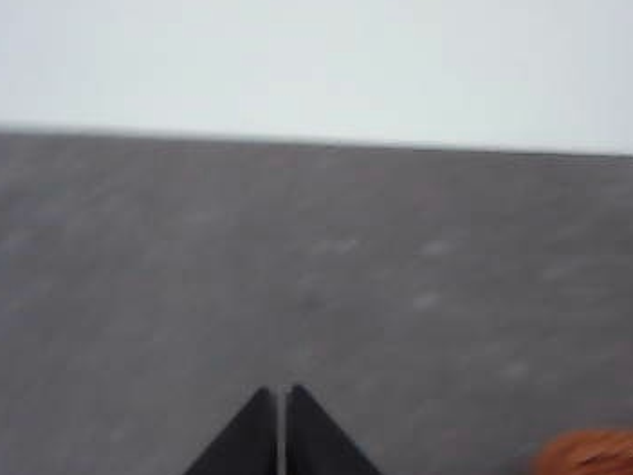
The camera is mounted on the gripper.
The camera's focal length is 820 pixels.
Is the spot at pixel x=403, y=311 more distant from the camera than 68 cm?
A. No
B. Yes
A
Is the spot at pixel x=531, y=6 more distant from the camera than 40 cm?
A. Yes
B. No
A
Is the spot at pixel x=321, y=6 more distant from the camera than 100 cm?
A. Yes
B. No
B
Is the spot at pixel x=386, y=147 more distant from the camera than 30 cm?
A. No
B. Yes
B
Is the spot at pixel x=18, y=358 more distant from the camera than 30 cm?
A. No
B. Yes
B
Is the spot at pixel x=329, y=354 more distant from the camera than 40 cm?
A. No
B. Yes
B
